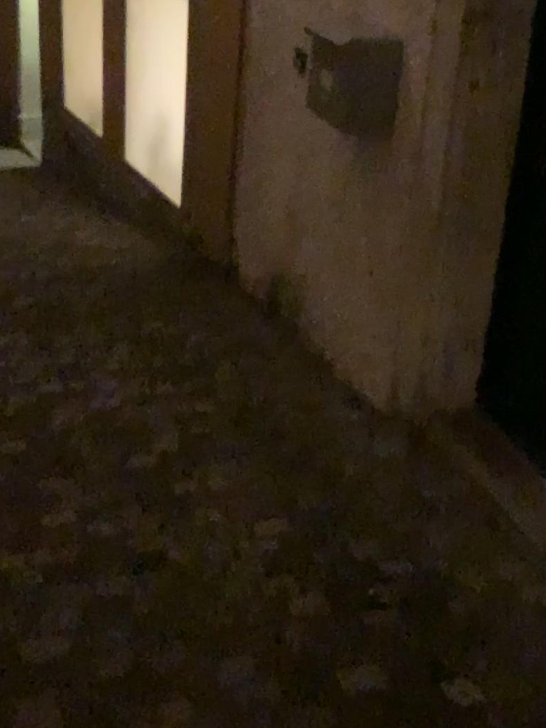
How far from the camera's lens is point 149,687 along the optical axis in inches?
85.1

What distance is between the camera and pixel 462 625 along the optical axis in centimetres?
238

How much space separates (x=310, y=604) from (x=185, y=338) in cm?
203

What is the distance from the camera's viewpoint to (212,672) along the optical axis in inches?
86.9

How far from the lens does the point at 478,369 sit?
338cm

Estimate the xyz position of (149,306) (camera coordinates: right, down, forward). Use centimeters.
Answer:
(-53, -24, 476)

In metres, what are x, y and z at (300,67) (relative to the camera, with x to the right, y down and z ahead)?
(0.09, -0.93, 3.44)

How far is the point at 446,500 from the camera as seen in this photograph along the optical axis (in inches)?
117

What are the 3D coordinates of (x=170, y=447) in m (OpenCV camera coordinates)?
(-0.30, 0.24, 3.29)

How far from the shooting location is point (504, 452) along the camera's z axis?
3.16 meters

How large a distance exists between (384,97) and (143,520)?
1370mm

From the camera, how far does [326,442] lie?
11.0ft

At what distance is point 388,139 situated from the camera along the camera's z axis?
3307 mm

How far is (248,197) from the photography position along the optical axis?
16.1ft
